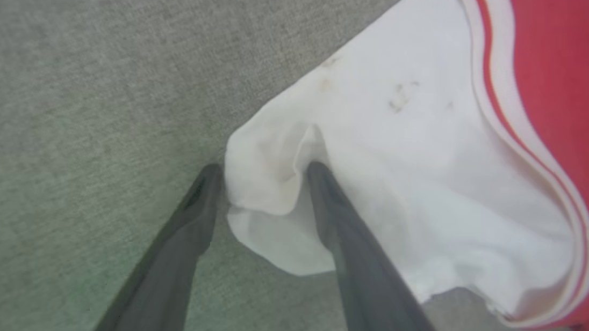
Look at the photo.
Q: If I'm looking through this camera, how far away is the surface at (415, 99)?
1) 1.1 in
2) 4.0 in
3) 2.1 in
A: 2)
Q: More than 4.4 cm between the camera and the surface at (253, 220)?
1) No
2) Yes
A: 2)
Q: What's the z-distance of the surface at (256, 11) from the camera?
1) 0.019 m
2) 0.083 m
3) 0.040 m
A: 2)
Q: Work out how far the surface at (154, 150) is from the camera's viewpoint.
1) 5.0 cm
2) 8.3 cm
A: 2)
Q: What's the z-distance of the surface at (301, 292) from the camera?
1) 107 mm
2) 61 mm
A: 1)
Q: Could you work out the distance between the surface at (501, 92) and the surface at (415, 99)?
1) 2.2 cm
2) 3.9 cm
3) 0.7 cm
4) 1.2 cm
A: 2)
